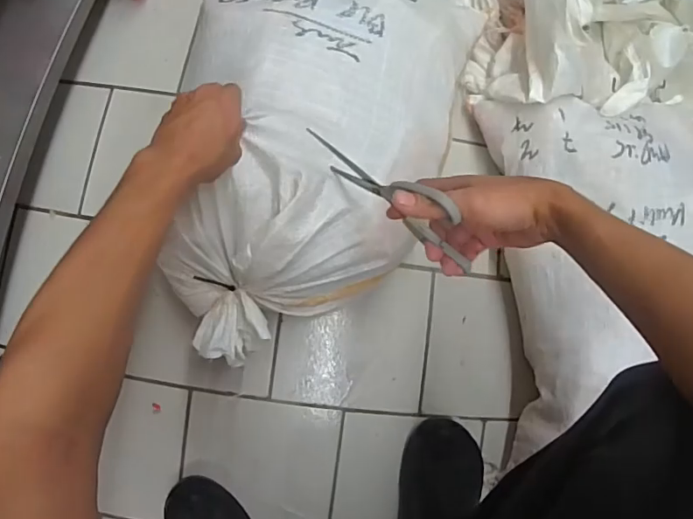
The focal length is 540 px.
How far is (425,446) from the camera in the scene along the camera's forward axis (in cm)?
69.8

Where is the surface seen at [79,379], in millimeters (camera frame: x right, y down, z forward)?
(-146, 69, 267)

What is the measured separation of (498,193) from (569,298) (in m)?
0.302

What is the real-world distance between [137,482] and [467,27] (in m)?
0.796

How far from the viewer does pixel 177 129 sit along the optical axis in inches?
16.59

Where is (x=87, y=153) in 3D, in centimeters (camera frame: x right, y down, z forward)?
(-37.9, -15.1, 71.6)

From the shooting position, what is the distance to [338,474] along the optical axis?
0.700 m

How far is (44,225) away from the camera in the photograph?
2.258 ft

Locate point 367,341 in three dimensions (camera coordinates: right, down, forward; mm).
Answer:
(28, 114, 739)

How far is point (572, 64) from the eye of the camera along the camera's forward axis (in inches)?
26.43

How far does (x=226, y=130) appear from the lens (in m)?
0.450

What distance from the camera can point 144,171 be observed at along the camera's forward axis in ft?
1.255

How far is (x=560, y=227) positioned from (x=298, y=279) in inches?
10.98

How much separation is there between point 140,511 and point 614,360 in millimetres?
646

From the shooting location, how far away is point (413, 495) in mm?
674

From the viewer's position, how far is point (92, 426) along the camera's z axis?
27.7 centimetres
